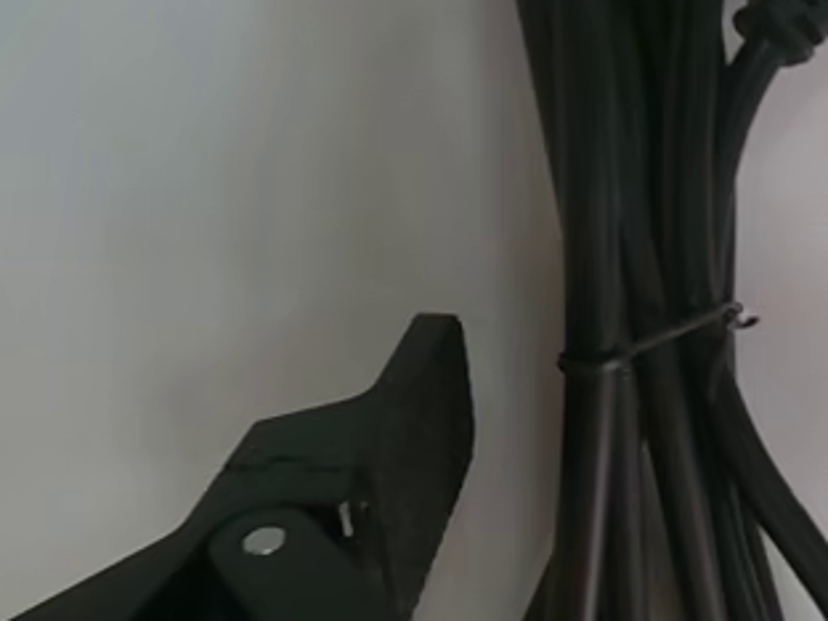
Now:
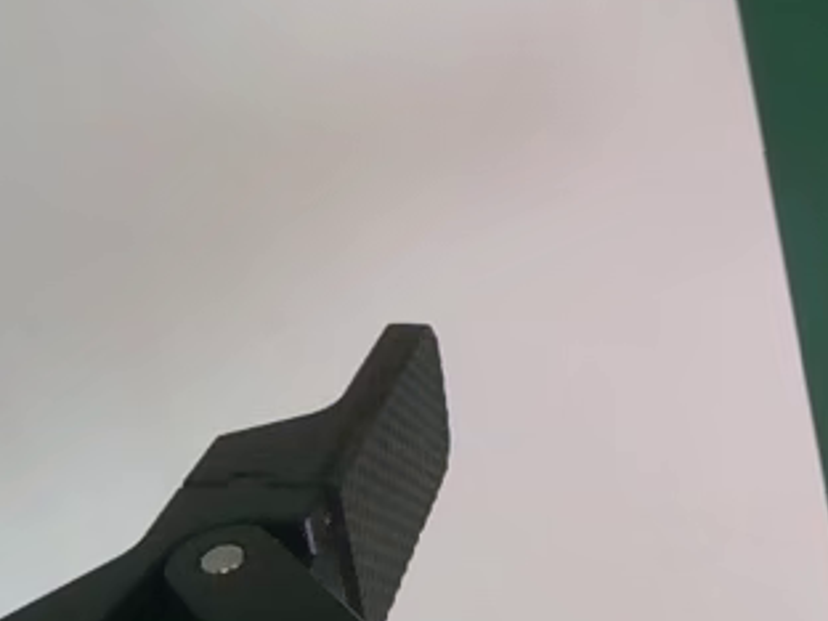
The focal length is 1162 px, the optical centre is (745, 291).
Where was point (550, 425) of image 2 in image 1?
out of view
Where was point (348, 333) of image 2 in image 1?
out of view
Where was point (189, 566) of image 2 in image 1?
on the gripper
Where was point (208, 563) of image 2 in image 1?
on the gripper
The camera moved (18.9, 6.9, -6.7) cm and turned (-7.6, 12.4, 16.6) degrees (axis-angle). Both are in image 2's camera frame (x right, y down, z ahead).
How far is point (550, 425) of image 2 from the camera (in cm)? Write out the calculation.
Match in image 1: out of view, so can't triangulate
Depth ≈ 36.1 cm
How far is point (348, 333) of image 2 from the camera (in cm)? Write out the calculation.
Match in image 1: out of view, so can't triangulate
Depth ≈ 32.3 cm
